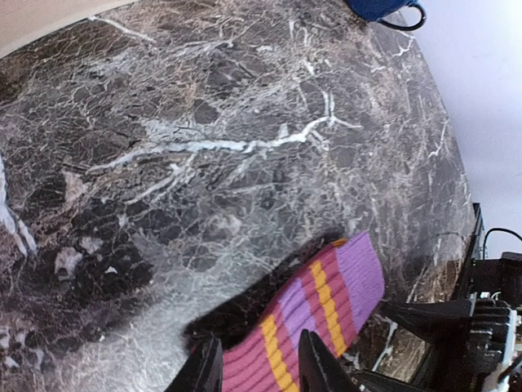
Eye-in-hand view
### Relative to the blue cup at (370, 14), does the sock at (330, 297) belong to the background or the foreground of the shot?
the foreground

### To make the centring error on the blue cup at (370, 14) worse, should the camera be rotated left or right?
left

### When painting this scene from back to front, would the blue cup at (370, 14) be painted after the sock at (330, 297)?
no

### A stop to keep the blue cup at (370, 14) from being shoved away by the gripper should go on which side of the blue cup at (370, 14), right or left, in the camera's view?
right

